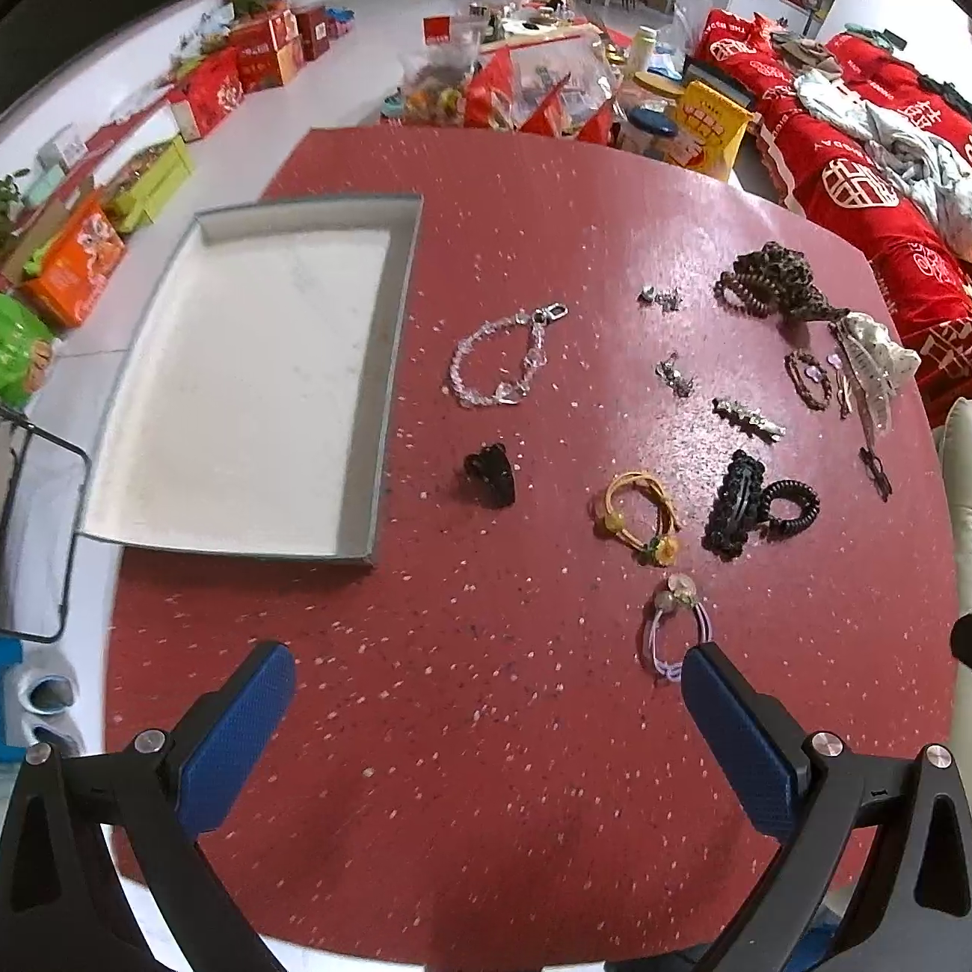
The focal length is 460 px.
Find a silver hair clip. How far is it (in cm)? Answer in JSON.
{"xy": [732, 410], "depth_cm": 30.2}
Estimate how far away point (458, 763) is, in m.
0.233
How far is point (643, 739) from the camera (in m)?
0.242
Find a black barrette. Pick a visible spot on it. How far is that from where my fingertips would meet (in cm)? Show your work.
Where the fingertips would meet: at (484, 631), depth ~ 13.1 cm
Black barrette: at (490, 467), depth ~ 26.2 cm
Forward = object depth - fingertip depth = 26.2 - 13.1 = 13.1 cm
Right of the fingertips ~ 0.3 cm
Down from the fingertips ~ -6.0 cm
Straight-line distance = sqrt(forward**2 + right**2 + down**2) = sqrt(13.1**2 + 0.3**2 + (-6.0)**2) = 14.4 cm
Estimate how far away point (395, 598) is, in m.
0.256
